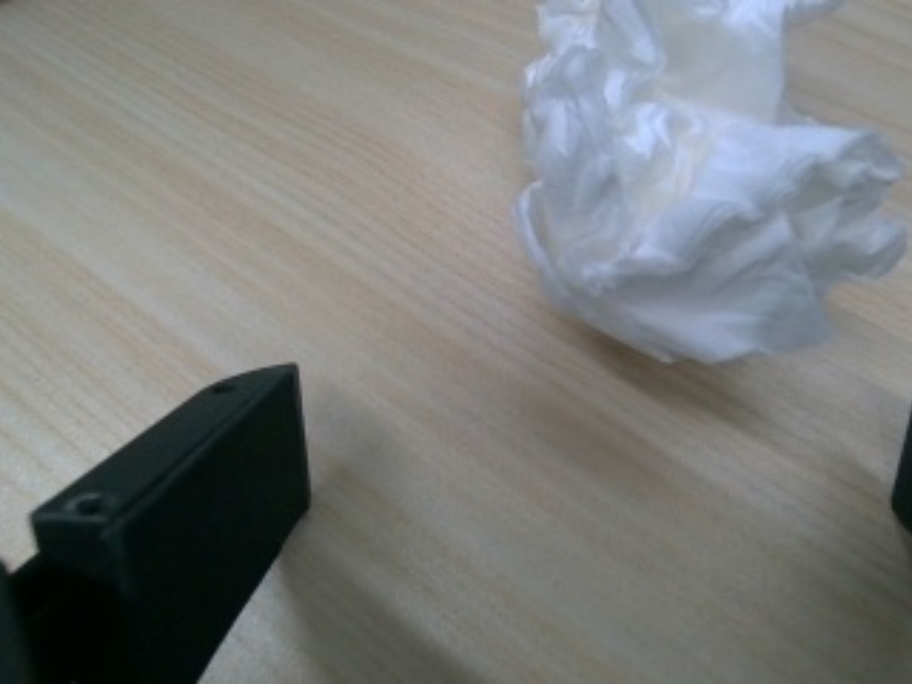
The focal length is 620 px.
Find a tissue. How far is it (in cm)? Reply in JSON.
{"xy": [696, 218], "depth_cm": 7.3}
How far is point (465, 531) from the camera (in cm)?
9.6
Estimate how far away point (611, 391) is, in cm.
10.6
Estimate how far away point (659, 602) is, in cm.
9.1
